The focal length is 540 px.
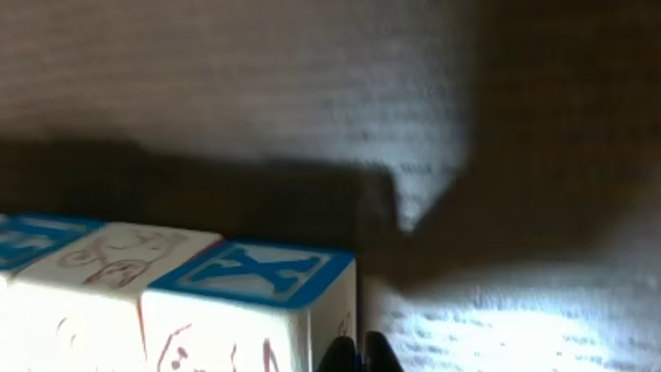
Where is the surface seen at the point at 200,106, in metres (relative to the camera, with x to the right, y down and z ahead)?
(-0.026, -0.016, 0.110)

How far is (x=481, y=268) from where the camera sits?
97 millimetres

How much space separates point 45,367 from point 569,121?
0.107 m

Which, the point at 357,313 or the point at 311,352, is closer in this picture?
the point at 311,352

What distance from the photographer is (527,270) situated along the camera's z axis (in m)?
0.094

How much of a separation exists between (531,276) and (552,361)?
1.8 cm

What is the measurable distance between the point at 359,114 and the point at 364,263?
0.100 ft

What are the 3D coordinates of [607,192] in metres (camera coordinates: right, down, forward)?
(0.044, 0.001, 0.084)

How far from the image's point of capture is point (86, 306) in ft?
0.322

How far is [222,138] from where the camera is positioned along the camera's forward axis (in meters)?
0.110

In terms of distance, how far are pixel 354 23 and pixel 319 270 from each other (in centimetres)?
4.5

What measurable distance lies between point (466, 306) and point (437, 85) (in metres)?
0.043

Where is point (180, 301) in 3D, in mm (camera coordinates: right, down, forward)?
(-25, 20, 92)

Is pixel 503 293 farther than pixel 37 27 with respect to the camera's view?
No

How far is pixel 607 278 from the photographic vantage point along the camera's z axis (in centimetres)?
8.9

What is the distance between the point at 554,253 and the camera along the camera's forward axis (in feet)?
0.298

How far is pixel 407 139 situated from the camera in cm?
9.4

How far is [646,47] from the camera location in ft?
0.245

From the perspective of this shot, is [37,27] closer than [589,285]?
No

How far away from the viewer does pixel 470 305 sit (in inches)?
3.98

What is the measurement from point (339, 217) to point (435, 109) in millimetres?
29
